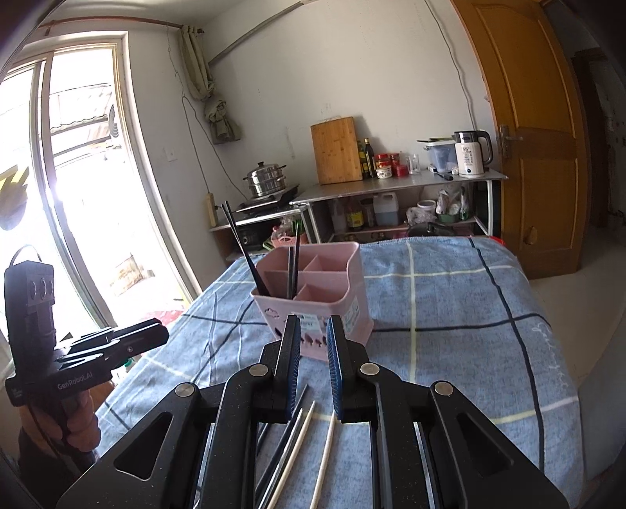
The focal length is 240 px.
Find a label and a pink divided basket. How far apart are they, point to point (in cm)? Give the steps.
Label: at (351, 317), depth ≈ 28.8 cm
Pink divided basket: at (331, 283), depth ≈ 30.8 cm
Offset across the image ≈ 4.6 cm
Depth offset = 30.8 - 28.8 = 2.0 cm
Straight-line distance = √(offset across the image² + depth offset²) = √(4.6² + 2.0²) = 5.0 cm
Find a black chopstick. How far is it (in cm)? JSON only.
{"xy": [259, 283], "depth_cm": 34.7}
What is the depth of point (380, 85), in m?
1.19
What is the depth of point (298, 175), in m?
1.67
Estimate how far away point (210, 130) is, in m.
1.51
